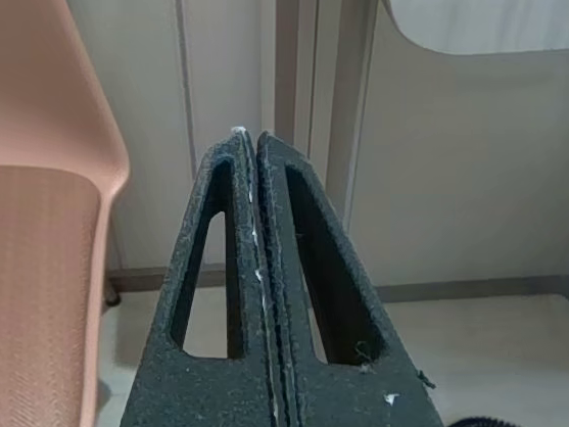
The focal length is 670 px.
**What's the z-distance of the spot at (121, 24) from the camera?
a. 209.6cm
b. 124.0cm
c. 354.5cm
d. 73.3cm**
d

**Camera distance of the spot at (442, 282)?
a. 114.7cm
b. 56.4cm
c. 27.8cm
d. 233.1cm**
a

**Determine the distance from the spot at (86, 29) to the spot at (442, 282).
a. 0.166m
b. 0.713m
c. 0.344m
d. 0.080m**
b

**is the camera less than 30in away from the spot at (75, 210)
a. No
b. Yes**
b

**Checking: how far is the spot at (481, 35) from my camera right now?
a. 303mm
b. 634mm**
a

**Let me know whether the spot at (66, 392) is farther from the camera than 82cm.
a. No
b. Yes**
a

